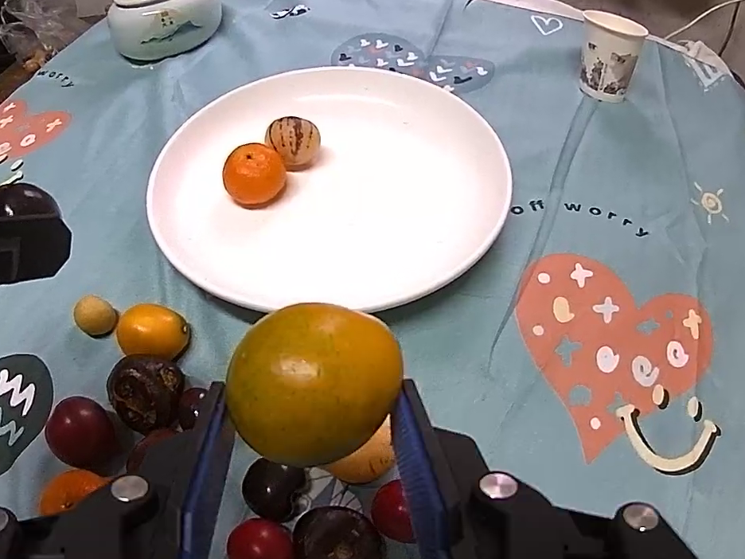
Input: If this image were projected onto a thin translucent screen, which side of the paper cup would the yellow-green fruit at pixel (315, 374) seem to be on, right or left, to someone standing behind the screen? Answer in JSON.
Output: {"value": "right"}
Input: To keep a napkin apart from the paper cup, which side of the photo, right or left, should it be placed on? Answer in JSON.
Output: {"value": "left"}
